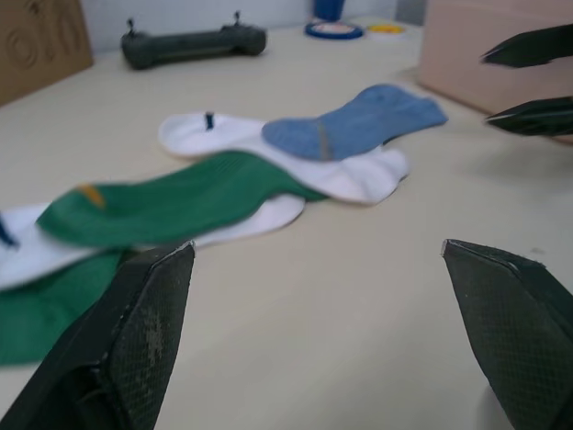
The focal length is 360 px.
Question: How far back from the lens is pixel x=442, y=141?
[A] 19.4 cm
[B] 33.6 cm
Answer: B

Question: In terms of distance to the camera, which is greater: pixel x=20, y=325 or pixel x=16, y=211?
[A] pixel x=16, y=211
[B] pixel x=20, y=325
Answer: A

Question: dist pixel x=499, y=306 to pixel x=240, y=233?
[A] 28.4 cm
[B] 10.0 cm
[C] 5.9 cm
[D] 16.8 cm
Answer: D

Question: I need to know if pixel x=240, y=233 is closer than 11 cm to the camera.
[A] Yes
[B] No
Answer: B

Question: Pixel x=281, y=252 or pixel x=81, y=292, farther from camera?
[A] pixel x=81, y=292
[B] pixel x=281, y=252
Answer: B

